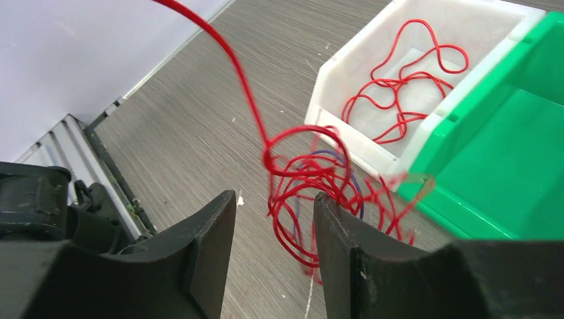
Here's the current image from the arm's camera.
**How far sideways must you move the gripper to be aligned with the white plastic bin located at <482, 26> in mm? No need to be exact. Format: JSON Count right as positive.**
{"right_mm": 194}

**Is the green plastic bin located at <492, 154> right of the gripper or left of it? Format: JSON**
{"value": "right"}

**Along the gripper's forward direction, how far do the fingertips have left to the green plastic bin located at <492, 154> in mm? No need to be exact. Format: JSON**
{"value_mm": 93}

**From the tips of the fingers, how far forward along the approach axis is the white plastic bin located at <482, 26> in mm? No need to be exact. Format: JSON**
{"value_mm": 185}

